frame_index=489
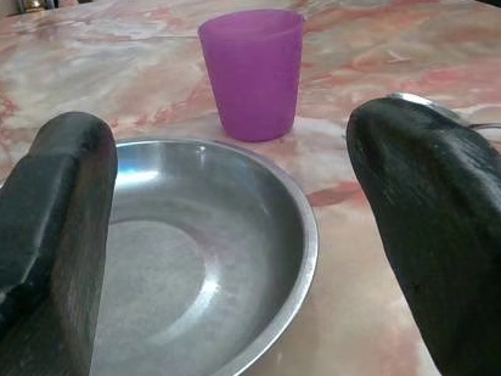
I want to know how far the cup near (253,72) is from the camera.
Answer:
about 30.6 cm
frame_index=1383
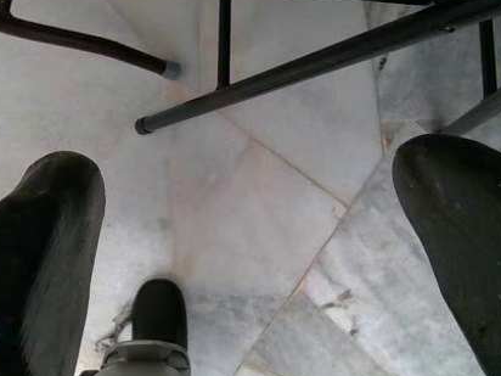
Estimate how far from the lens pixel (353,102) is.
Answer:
about 70.2 cm
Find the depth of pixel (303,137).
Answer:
about 68.8 cm
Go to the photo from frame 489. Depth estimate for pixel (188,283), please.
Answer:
about 23.4 cm
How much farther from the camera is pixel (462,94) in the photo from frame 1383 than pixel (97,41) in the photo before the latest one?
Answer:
11.4 cm
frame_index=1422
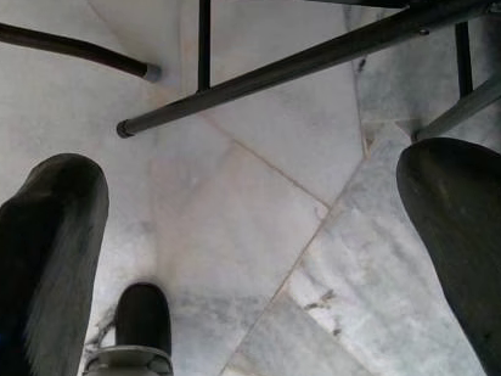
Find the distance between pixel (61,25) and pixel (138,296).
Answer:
about 38.2 cm
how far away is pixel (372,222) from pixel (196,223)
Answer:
about 24.4 cm
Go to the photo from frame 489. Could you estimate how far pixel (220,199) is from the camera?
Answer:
about 26.9 cm
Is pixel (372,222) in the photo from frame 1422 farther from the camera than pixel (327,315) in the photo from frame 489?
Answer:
yes
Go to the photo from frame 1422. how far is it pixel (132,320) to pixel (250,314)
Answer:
about 16.0 cm
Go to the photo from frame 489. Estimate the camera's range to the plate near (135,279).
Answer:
about 23.8 cm
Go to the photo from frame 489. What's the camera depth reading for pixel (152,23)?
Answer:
about 66.8 cm
